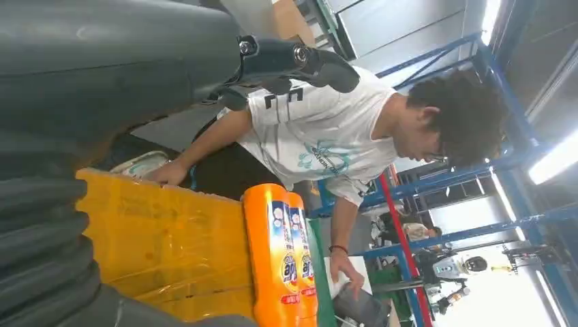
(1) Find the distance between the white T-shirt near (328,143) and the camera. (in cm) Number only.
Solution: 74.5
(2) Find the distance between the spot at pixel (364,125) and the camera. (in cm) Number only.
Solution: 69.6
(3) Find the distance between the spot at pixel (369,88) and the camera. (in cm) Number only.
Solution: 67.8
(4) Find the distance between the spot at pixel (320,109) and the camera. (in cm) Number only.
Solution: 67.7
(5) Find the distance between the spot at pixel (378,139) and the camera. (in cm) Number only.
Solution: 72.1
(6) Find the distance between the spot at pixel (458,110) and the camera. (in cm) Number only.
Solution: 57.7
